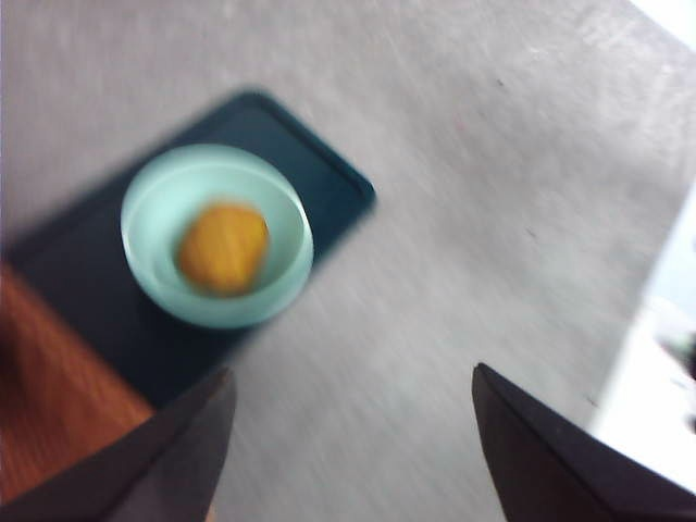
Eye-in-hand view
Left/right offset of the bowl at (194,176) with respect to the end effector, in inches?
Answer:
left by 4.8
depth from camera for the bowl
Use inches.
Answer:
14.6
